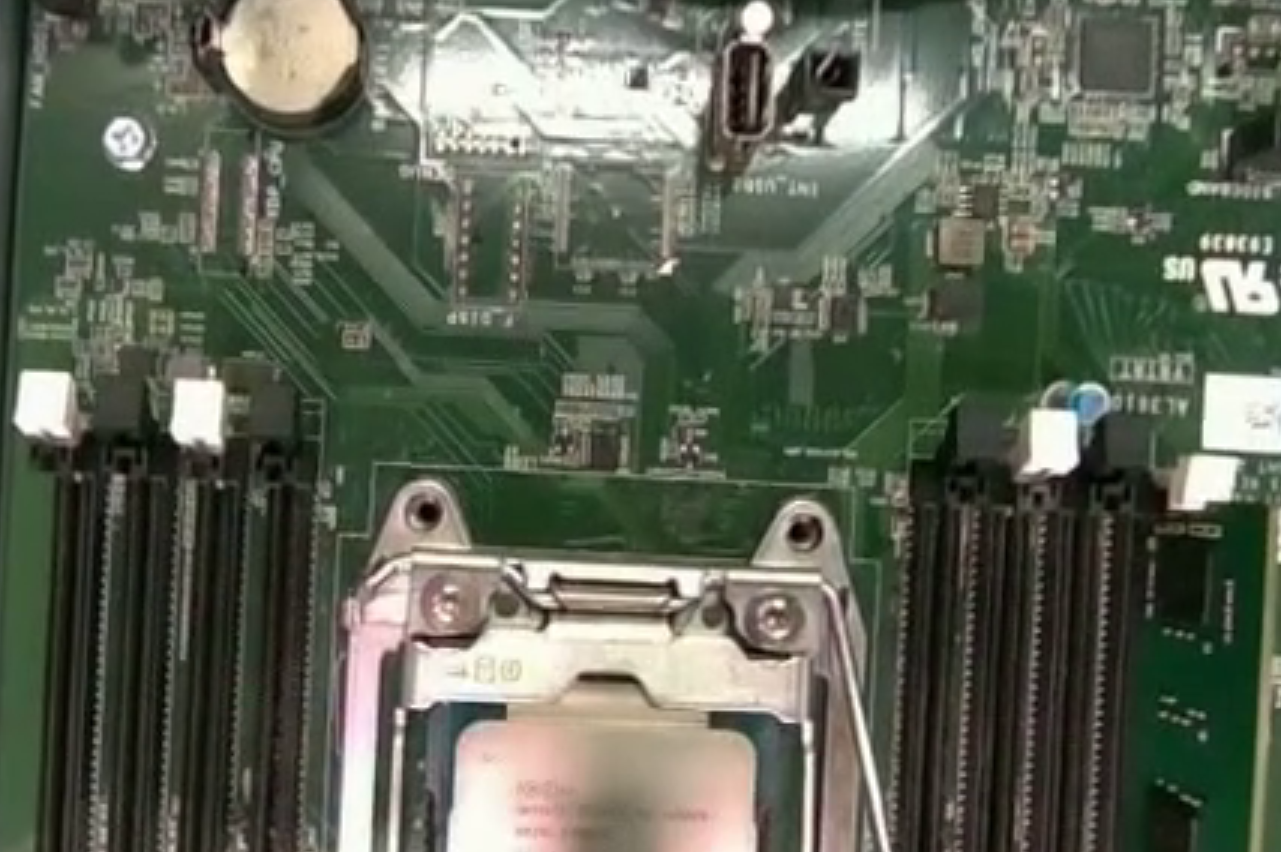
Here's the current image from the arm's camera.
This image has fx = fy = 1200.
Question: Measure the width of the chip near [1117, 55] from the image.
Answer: About 1.2 cm

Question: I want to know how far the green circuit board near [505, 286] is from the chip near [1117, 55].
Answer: About 9.9 cm

